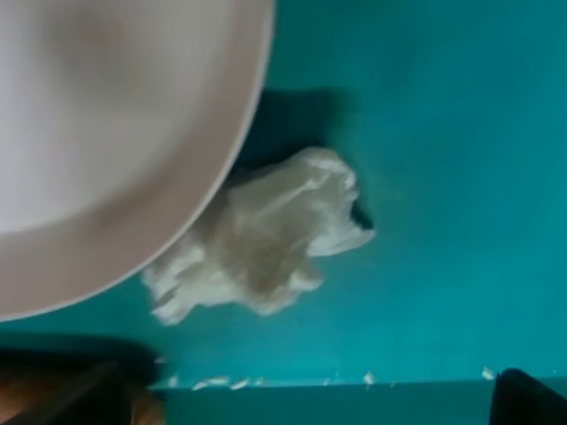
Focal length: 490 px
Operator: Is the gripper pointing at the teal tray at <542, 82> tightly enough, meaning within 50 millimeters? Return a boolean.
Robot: false
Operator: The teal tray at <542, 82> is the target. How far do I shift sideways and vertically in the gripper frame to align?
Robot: right by 58 millimeters, then up by 48 millimeters
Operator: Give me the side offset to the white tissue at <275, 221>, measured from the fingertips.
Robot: left by 8 millimeters
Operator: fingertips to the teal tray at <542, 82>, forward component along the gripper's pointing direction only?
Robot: about 55 millimeters
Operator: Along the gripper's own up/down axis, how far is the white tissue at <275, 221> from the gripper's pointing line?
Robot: up by 21 millimeters
